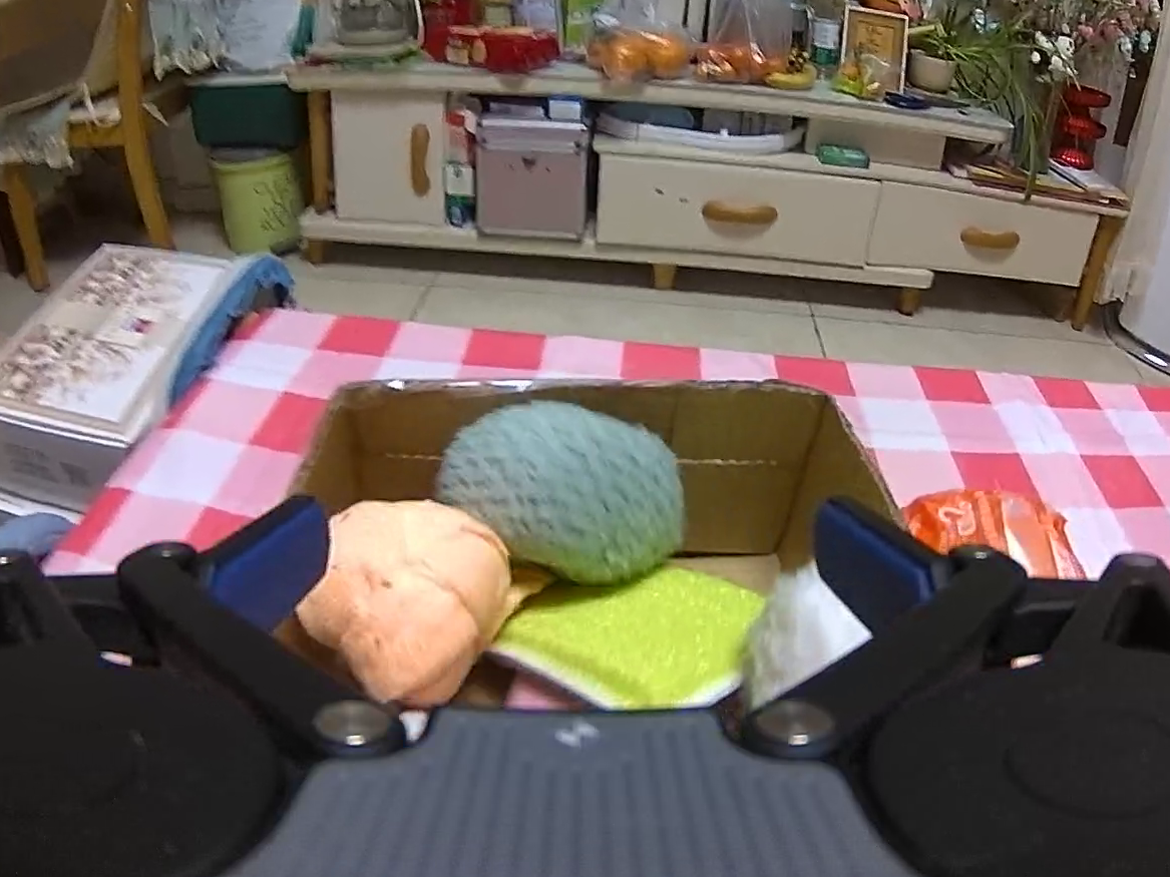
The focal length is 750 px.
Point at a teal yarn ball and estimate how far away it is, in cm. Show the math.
Location: (563, 493)
Opposite edges: (443, 452), (685, 528)
Apparent size = sqrt((685 - 443)^2 + (528 - 452)^2) = 254 px
Physical size: about 9.6 cm
Distance = focal length * physical size / apparent size = 750 * 9.6 / 254 = 28.3 cm
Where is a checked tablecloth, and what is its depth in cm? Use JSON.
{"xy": [1131, 477], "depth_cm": 39.3}
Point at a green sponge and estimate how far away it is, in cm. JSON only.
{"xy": [639, 638], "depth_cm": 23.6}
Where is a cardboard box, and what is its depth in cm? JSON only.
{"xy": [368, 438], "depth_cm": 30.3}
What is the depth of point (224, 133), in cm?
141.0
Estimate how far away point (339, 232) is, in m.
1.430
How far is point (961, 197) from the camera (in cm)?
126.7
